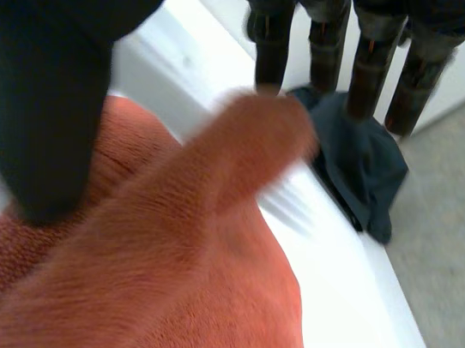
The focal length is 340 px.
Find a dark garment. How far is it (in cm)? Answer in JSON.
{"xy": [361, 166], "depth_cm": 58.8}
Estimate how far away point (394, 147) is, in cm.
62.3
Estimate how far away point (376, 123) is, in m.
0.650
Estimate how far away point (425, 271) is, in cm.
67.1
